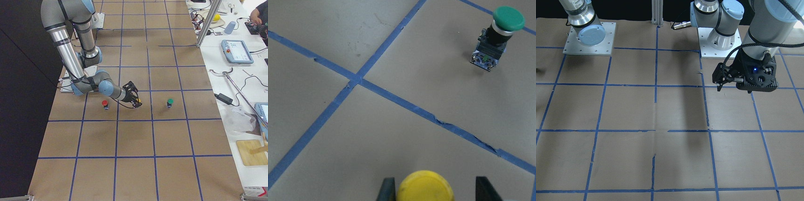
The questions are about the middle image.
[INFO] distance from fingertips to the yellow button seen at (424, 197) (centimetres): 2.3
